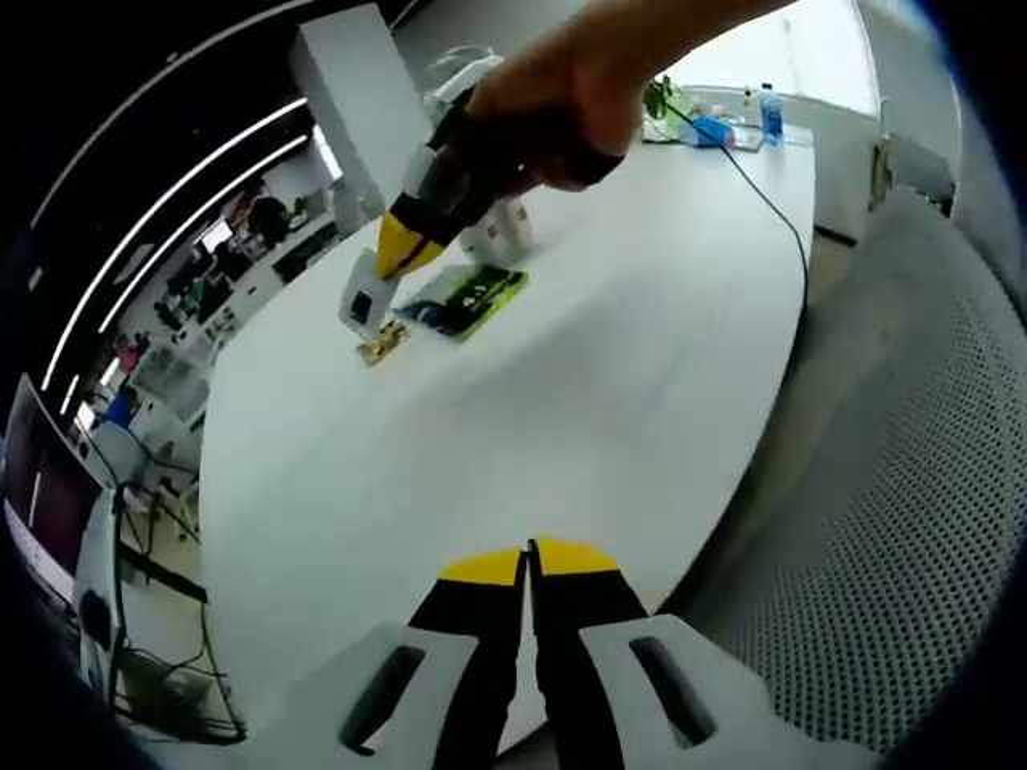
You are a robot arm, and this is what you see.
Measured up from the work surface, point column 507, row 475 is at zero inches.
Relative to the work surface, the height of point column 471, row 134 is seven inches.
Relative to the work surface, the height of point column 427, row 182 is six inches.
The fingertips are three inches off the work surface.
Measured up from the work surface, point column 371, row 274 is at five inches.
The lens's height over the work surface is seven inches.
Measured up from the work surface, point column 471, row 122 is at seven inches.
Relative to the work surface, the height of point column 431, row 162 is seven inches.
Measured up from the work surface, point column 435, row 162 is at seven inches.
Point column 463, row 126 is seven inches above the work surface.
